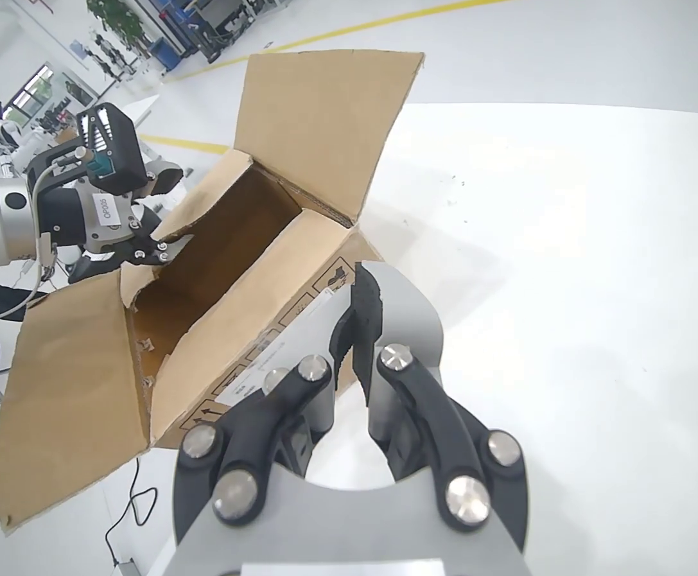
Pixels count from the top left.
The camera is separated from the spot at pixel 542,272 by 30.3 cm.
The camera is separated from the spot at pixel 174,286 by 41.4 cm.
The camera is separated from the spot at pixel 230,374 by 24.4 cm.
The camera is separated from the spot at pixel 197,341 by 28.9 cm.
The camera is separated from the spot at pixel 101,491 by 133.7 cm.
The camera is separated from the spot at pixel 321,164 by 27.9 cm.
